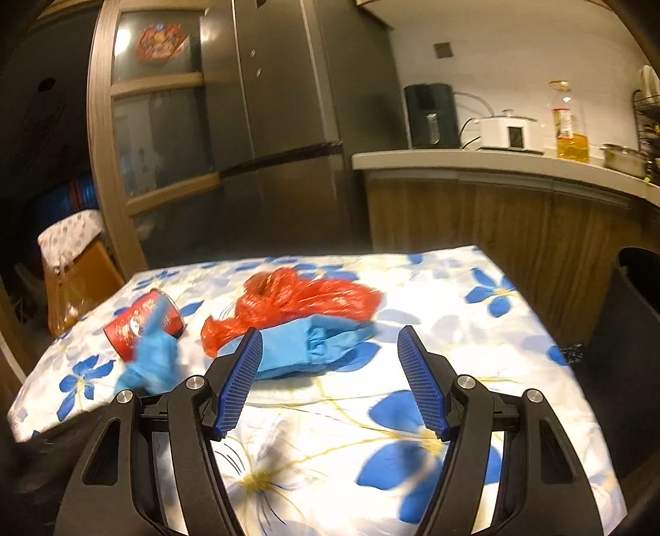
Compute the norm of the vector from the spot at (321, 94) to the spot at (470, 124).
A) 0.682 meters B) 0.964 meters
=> A) 0.682 meters
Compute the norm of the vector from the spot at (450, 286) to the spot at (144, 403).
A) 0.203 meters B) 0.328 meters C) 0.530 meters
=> B) 0.328 meters
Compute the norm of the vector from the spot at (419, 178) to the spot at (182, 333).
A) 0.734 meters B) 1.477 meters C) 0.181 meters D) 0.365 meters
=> A) 0.734 meters
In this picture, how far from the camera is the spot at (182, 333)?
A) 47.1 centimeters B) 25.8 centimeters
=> B) 25.8 centimeters
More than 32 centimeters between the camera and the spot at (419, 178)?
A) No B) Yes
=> B) Yes
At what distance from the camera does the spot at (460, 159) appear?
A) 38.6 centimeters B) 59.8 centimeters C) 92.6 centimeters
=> B) 59.8 centimeters
